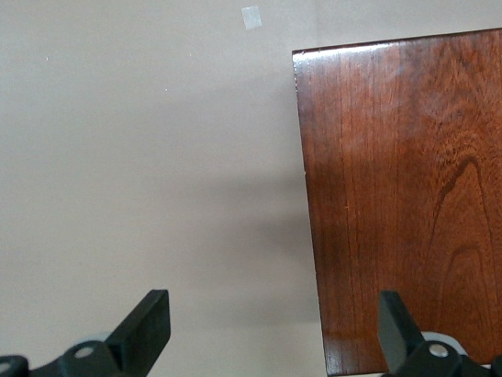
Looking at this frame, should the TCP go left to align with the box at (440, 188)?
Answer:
No.
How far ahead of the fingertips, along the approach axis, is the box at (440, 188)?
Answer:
About 180 mm.
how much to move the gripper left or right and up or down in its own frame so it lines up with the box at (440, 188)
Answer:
Right: 149 mm; up: 23 mm.
